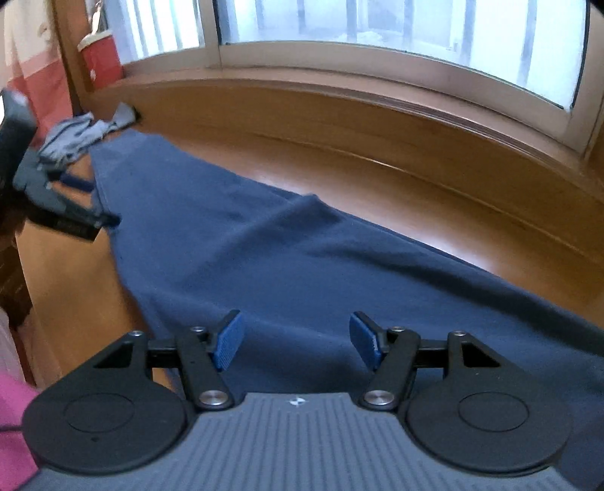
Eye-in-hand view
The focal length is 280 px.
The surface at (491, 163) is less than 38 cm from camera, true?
Yep

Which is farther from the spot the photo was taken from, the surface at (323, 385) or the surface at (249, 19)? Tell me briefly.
The surface at (249, 19) is the farther one.

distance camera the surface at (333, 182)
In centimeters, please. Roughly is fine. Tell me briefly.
Around 30 cm.

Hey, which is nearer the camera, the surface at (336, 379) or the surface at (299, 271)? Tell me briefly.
It's the surface at (336, 379).

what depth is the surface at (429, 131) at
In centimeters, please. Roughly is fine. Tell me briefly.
About 26 cm from the camera.

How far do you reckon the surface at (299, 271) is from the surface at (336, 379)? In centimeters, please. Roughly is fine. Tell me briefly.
Just about 10 cm.

